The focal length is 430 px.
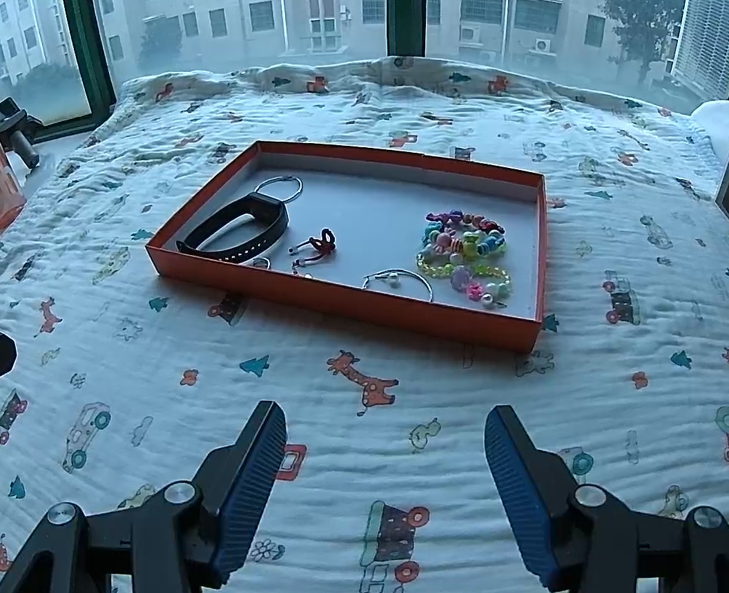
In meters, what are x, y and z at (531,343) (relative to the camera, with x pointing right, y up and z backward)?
(0.102, -0.029, -0.245)

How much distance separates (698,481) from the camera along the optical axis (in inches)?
6.78

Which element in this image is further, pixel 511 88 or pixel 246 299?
pixel 511 88

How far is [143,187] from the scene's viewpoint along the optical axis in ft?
1.477

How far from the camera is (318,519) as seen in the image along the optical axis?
0.189m

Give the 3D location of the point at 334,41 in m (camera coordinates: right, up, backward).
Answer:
(-0.052, 0.410, -0.594)

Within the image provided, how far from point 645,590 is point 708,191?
471 millimetres

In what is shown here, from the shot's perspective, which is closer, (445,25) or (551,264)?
(551,264)

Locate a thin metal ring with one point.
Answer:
(279, 186)

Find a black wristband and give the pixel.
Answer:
(236, 231)

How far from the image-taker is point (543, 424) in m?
0.218

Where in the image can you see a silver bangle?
[393, 278]

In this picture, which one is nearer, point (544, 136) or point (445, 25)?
point (544, 136)

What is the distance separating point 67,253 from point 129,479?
290 mm

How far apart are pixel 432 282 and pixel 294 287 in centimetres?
9.8

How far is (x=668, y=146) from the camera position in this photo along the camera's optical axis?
456mm

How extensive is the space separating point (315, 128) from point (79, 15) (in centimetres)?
57.9

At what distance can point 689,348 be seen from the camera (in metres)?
0.240

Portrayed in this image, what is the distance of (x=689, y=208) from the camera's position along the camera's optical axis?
14.37 inches

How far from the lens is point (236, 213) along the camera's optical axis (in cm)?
36.6

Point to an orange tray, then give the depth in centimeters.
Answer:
(353, 304), 27.2 centimeters
